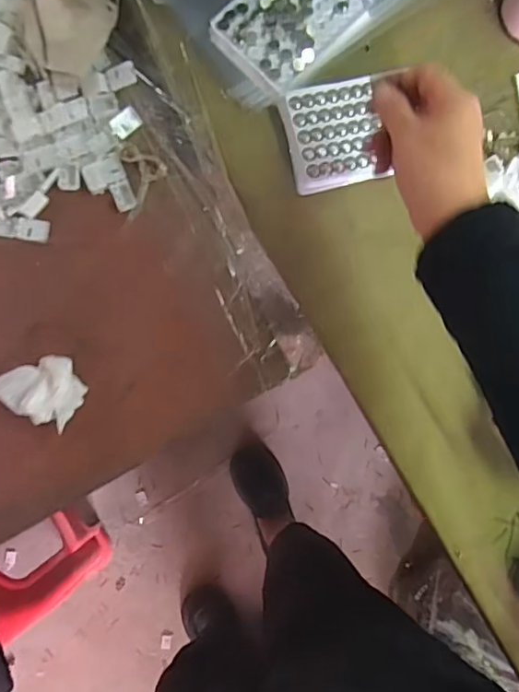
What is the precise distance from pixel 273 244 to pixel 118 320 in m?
0.162

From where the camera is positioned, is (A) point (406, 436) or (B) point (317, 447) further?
(B) point (317, 447)

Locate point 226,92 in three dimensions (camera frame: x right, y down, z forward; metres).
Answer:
(-0.030, -0.233, 0.501)

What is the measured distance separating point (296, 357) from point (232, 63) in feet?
0.921

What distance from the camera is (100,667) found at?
1192mm

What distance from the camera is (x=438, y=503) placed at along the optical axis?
0.498m

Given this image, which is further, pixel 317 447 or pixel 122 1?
pixel 317 447

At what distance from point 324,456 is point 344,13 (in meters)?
0.915

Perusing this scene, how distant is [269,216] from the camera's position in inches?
19.75

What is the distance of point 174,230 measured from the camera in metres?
0.529

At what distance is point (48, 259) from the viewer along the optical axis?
0.520 meters

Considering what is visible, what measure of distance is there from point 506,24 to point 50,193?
0.469 meters

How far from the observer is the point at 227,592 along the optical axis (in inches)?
46.88

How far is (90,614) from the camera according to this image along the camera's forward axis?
1167mm

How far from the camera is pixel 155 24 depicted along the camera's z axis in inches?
19.69

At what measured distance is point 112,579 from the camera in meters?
1.176

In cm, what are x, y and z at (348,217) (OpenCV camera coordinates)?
(8.2, -11.8, 50.4)

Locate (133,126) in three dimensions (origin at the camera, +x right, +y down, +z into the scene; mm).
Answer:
(-121, -210, 522)

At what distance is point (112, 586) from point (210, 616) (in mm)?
220

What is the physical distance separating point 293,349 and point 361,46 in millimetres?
295
